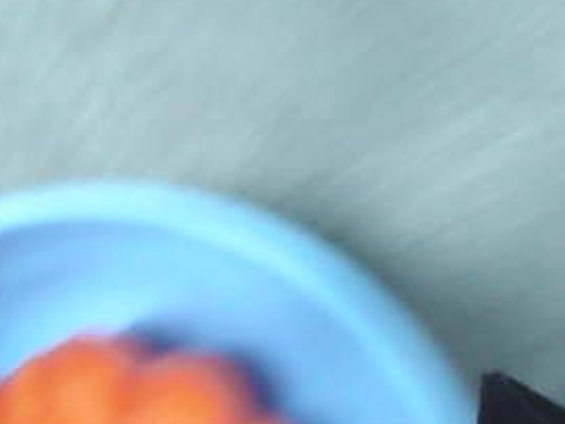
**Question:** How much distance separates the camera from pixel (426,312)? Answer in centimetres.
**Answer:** 22.1

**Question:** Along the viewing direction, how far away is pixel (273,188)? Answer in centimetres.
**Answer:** 22.0

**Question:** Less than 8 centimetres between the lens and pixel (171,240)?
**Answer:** no

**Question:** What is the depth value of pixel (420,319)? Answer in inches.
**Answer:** 8.7

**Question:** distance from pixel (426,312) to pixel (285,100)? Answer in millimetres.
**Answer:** 59

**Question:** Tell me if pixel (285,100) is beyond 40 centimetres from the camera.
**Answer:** no

